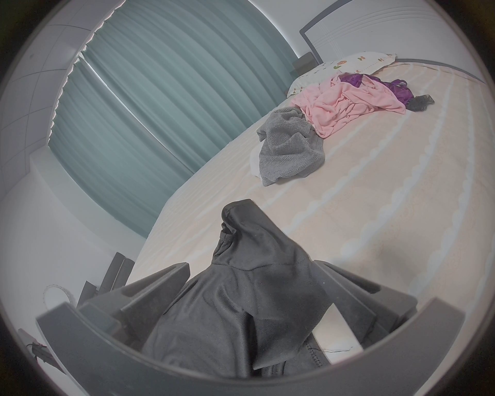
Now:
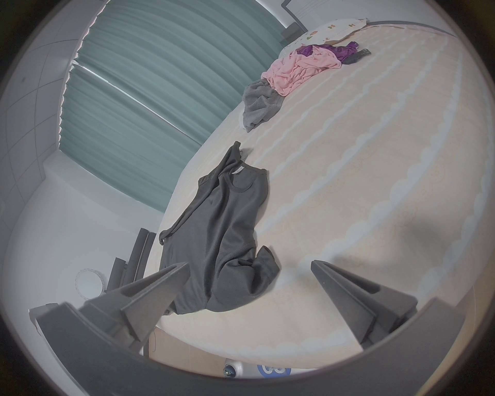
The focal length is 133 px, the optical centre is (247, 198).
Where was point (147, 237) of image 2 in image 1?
[123, 264]
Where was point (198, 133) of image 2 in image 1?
[191, 159]
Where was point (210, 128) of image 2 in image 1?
[204, 156]
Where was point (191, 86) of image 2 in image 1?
[191, 106]
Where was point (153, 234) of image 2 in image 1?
[130, 261]
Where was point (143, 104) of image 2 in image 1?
[137, 117]
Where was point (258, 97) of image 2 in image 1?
[292, 135]
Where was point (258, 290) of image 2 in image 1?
out of view
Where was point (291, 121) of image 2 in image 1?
[369, 201]
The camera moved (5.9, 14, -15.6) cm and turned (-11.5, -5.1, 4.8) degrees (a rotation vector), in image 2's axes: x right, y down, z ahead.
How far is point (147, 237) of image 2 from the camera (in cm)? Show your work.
Match in image 1: (123, 264)
Lens distortion: too large to triangulate
Depth by eye ≈ 190.4 cm
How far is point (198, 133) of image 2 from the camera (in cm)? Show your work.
Match in image 1: (191, 159)
Lens distortion: too large to triangulate
Depth by eye ≈ 149.5 cm
